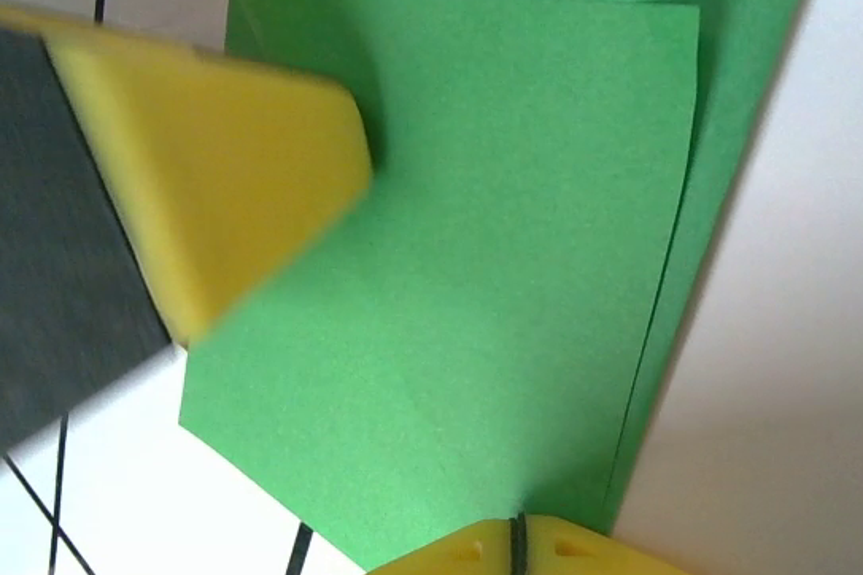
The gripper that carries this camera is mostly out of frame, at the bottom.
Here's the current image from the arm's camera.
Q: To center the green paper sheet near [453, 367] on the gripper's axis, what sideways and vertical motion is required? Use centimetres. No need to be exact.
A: left 1, then up 2
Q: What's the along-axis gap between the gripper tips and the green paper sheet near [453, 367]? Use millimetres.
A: 16
